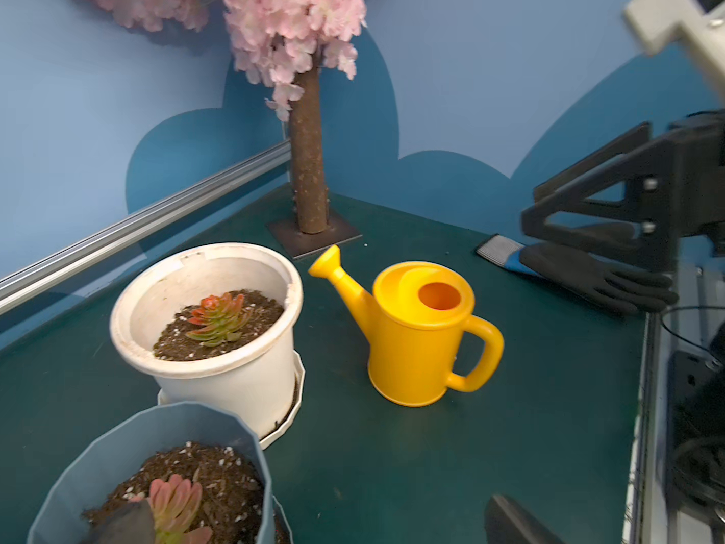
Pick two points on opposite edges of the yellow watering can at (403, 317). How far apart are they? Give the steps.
True size ≈ 10.9 cm
Opposite edges: (367, 338), (466, 282)
Size in the image = sqrt((466 - 367)^2 + (338 - 282)^2) = 114 px
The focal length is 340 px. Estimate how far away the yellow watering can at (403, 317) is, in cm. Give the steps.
Distance from the camera = focal length * true size / size in the image = 340 * 10.9 / 114 = 32.5 cm
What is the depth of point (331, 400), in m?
0.387
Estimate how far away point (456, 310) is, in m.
0.312
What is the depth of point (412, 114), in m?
0.610
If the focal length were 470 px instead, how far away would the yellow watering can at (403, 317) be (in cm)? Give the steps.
Distance from the camera = focal length * true size / size in the image = 470 * 10.9 / 114 = 44.9 cm
